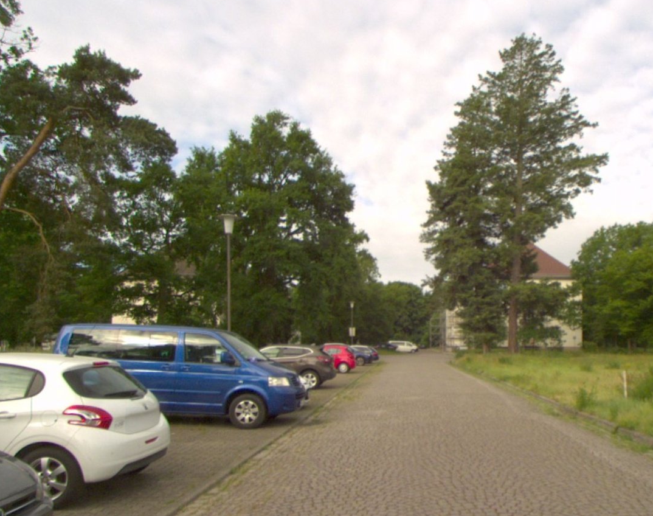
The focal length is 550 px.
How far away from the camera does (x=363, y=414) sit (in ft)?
43.2

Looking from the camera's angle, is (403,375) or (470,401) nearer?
(470,401)

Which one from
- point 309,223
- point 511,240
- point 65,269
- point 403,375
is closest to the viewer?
point 403,375

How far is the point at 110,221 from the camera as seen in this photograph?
38293mm

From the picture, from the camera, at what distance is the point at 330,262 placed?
2678 inches

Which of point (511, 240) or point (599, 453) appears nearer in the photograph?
point (599, 453)

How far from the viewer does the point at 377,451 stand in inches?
325

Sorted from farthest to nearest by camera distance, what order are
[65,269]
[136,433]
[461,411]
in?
[65,269] → [461,411] → [136,433]

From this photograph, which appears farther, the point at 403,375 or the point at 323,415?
the point at 403,375

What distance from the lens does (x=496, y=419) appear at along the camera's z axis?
469 inches

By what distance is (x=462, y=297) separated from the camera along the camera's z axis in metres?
49.8

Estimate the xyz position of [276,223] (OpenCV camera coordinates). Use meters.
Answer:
(-4.35, -3.28, 58.96)

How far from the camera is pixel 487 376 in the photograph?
2590 centimetres

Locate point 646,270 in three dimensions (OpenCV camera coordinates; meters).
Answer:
(31.76, 0.89, 50.66)

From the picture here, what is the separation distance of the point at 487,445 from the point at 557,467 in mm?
1787

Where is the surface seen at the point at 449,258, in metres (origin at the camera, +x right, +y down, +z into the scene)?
(11.80, 0.02, 51.11)

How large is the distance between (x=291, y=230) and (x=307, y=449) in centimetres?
5661

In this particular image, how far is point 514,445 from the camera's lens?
861 cm

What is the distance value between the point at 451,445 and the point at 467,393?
30.8 feet

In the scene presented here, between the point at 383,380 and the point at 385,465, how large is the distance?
16985 millimetres

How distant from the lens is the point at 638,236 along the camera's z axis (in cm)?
6757

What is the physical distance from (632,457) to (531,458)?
6.07 ft

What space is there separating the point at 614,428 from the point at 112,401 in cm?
849
